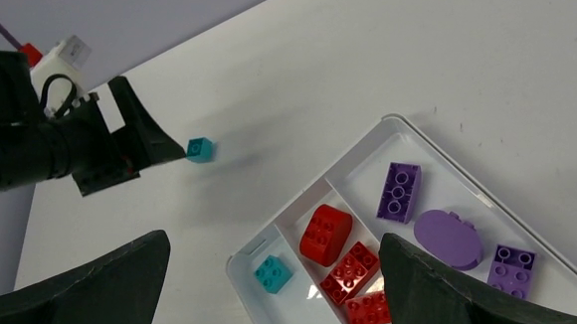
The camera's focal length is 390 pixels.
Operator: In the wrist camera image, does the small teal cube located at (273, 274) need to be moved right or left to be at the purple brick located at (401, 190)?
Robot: right
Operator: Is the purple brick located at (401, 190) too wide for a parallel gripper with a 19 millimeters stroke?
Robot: yes
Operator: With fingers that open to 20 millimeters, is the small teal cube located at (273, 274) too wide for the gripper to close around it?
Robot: yes
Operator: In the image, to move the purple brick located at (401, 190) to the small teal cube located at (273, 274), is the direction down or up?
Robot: down
